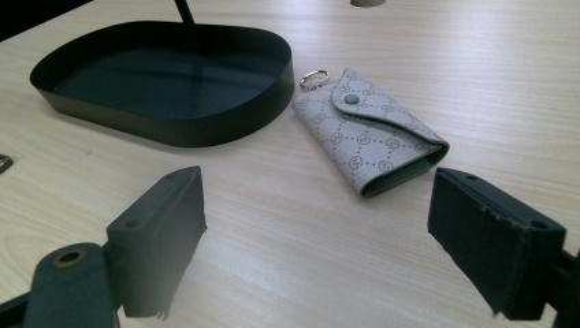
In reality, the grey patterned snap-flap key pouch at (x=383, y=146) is 6.1 centimetres wide.
